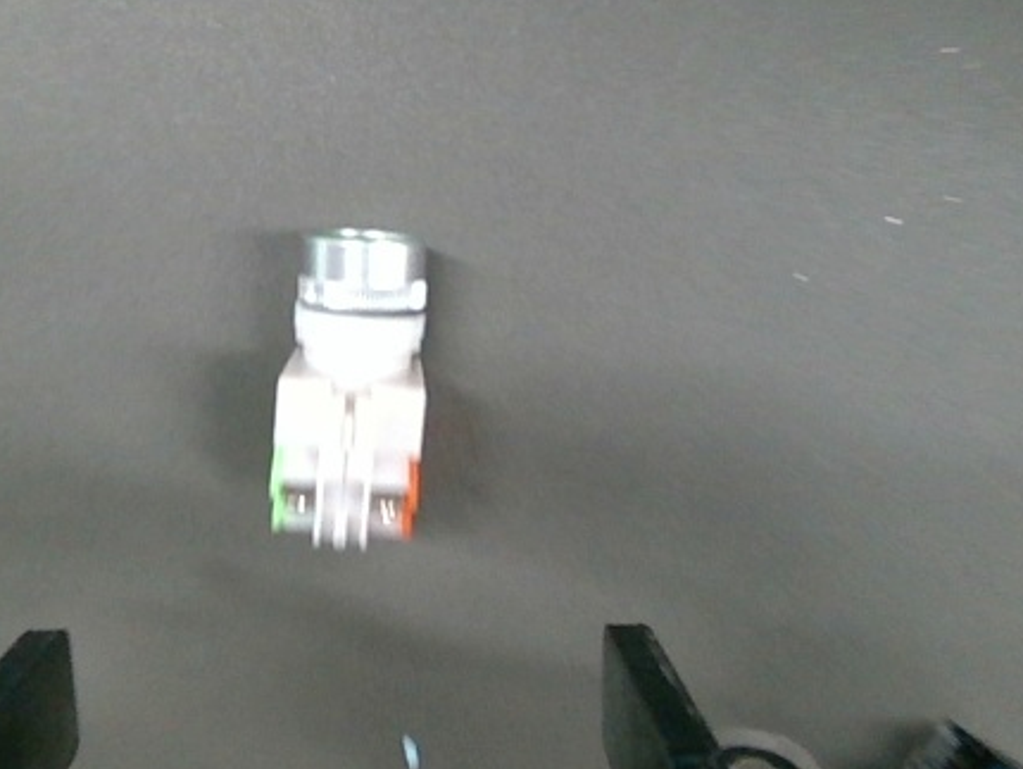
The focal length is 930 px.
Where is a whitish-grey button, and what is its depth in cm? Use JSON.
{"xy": [350, 403], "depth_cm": 18.8}
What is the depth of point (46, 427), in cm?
22.3
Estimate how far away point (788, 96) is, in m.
0.211
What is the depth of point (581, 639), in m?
0.233
